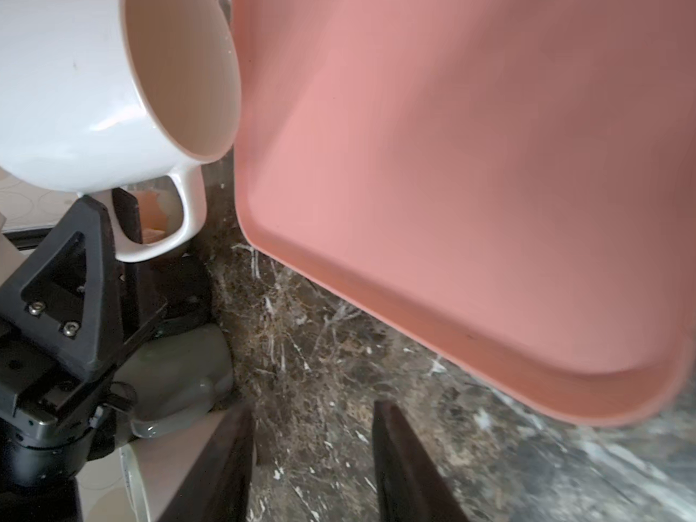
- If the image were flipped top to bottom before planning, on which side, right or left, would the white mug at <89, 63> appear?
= left
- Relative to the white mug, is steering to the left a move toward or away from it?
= toward
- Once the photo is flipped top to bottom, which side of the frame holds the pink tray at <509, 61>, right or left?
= right
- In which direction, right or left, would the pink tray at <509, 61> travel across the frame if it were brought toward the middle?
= left
